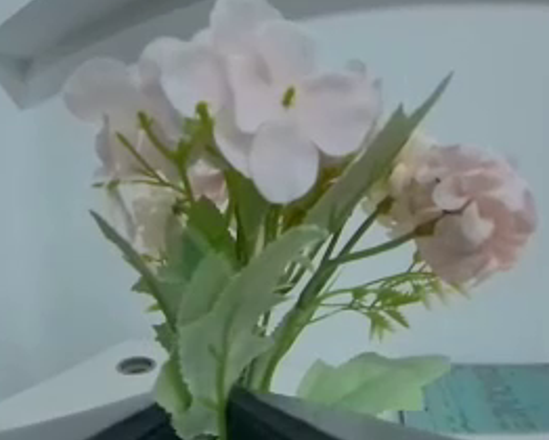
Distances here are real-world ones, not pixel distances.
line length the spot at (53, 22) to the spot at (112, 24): 15.2 cm
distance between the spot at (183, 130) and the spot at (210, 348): 6.6 cm
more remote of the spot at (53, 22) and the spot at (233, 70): The spot at (53, 22)
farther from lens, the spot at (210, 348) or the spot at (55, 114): The spot at (55, 114)
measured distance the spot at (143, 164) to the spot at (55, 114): 79.5 cm
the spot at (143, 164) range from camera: 9.8 cm
